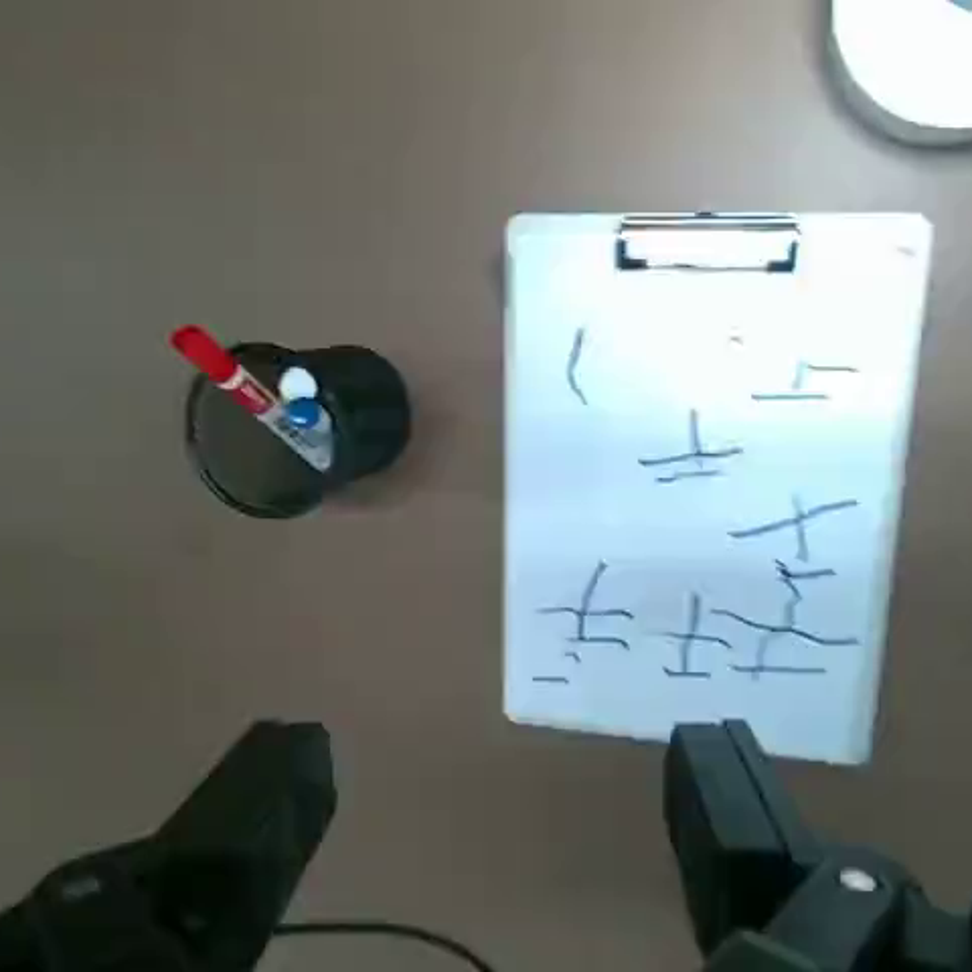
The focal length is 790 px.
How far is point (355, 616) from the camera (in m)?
0.518
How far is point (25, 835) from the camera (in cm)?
62.6
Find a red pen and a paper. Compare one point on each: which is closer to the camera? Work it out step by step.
Red pen: pixel (191, 339), depth: about 36.2 cm
Paper: pixel (707, 426), depth: about 44.1 cm
Depths: 36.2 < 44.1
Closer to the camera: red pen
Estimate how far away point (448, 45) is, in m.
0.431
